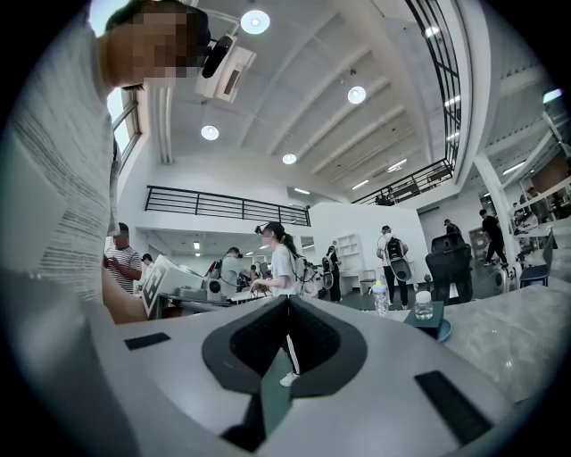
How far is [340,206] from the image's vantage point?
484.3 centimetres

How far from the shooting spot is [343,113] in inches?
161.79

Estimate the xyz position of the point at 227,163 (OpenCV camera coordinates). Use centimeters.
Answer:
(-240.3, -258.8, 470.7)

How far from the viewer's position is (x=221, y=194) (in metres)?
4.339

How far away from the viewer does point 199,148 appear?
4.166m

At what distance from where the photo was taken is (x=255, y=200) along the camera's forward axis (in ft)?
16.322

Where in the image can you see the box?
(429,320)

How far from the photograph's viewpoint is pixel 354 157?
6243 millimetres

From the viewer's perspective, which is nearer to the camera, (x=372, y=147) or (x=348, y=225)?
(x=348, y=225)

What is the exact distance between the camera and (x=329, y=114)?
431.0 cm

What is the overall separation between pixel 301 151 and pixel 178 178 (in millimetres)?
5266

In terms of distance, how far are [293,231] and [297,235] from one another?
251mm

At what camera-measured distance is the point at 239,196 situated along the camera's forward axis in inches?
184.02

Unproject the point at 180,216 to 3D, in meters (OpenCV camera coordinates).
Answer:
(-3.144, -0.386, 3.309)

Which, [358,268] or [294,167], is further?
[294,167]

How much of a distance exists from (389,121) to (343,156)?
2816 mm

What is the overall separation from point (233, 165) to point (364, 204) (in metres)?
5.105
